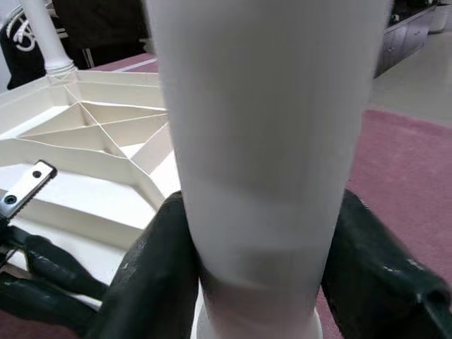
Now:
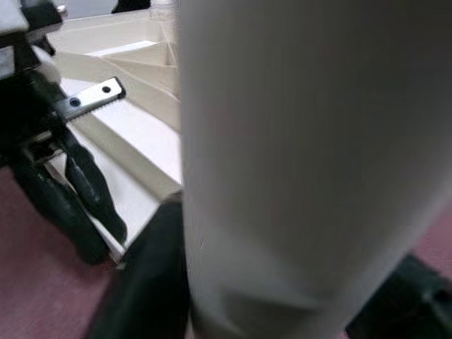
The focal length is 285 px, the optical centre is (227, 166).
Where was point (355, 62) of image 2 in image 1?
out of view
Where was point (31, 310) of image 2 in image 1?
out of view
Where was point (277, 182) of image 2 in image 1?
out of view
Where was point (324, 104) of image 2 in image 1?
out of view
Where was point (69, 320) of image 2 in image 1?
out of view
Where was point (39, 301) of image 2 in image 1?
out of view
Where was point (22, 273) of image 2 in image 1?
out of view
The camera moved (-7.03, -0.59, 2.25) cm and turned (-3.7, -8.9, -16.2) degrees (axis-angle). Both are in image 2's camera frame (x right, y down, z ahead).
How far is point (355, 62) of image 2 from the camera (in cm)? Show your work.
Match in image 1: out of view, so can't triangulate
Estimated depth ≈ 4.3 cm
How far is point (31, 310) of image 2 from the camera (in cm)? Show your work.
Match in image 1: out of view, so can't triangulate
Estimated depth ≈ 17.1 cm
